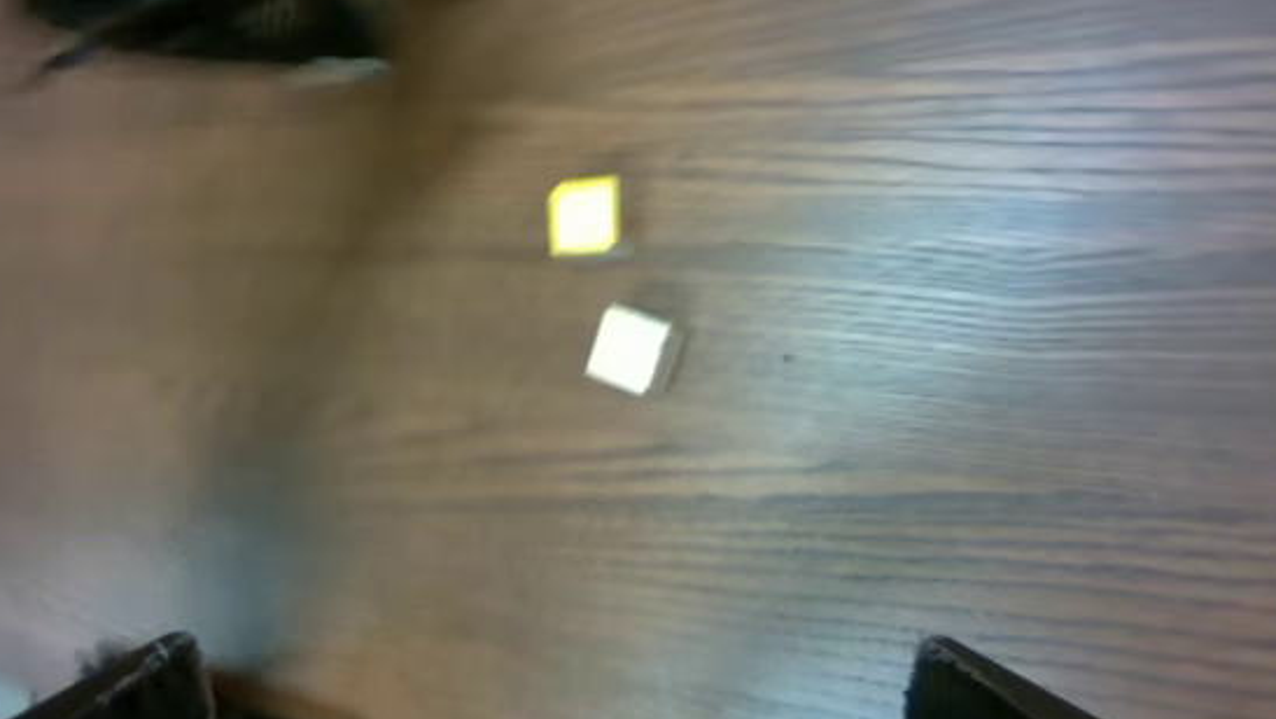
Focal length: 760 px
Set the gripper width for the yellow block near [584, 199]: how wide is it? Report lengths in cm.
approximately 3.3cm
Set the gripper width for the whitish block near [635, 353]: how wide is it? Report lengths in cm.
approximately 3.6cm
